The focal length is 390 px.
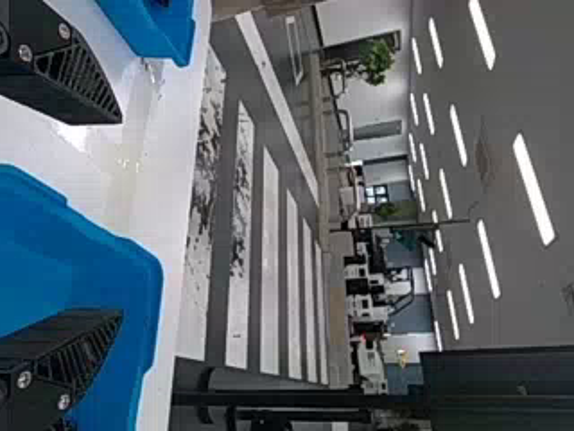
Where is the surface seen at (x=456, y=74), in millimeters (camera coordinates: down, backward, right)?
(-2495, -7084, 2976)

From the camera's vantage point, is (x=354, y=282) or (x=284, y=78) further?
(x=354, y=282)

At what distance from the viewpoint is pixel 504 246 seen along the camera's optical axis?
5.707 metres

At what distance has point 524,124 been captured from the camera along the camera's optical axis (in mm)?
4565

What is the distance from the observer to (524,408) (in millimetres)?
1350

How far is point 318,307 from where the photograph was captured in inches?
245.85

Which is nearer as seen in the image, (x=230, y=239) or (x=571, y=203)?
(x=230, y=239)

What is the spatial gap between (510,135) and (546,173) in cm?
105.5

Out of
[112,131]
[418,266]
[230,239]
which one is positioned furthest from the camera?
[418,266]

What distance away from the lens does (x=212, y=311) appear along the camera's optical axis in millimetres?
2466

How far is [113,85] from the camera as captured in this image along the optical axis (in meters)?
0.520

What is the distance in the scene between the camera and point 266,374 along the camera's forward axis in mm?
3361

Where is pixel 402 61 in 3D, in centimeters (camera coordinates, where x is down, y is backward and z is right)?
(-378.9, -979.1, 282.6)

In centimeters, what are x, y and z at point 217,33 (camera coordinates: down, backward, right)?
(-150.2, -315.5, -57.3)

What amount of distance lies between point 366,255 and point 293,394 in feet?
28.828

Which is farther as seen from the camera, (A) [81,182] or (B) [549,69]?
(B) [549,69]

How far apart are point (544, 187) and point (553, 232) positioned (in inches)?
18.73

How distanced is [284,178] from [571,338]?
336.3 cm

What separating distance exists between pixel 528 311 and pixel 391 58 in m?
6.112

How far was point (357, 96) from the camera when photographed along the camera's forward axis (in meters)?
10.134

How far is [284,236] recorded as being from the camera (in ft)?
14.896

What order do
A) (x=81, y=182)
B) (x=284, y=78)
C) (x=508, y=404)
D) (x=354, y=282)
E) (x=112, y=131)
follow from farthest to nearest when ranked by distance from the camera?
1. (x=354, y=282)
2. (x=284, y=78)
3. (x=508, y=404)
4. (x=112, y=131)
5. (x=81, y=182)

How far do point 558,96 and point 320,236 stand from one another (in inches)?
164.84
